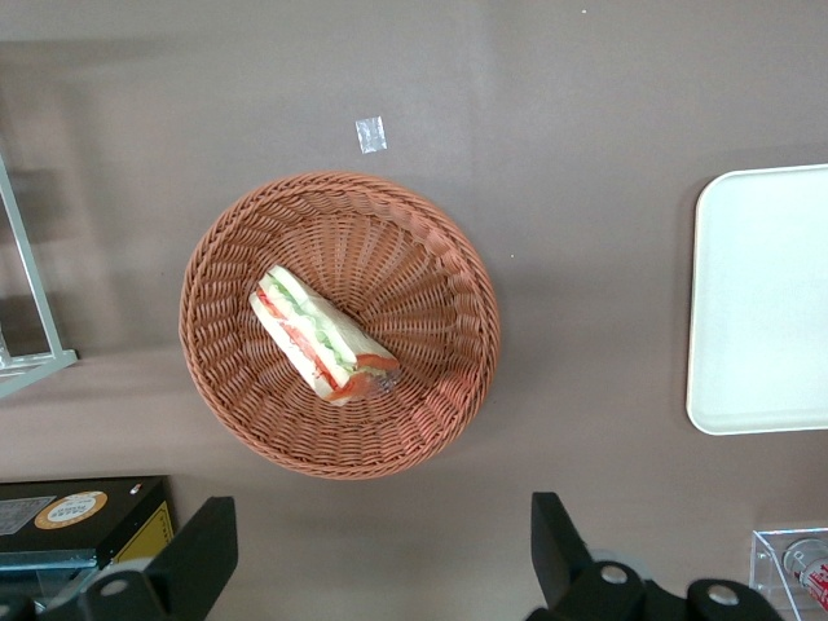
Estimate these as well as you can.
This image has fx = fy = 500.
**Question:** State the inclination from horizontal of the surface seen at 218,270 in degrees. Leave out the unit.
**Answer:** 62

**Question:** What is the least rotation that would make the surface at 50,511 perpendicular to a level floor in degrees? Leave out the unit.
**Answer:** 1

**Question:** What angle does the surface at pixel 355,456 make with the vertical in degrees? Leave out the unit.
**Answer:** 33

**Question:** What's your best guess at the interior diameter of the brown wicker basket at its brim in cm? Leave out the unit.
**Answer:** 27.5

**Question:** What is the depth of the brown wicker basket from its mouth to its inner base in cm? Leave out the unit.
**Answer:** 4.5

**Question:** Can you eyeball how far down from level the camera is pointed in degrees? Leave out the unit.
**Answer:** 77

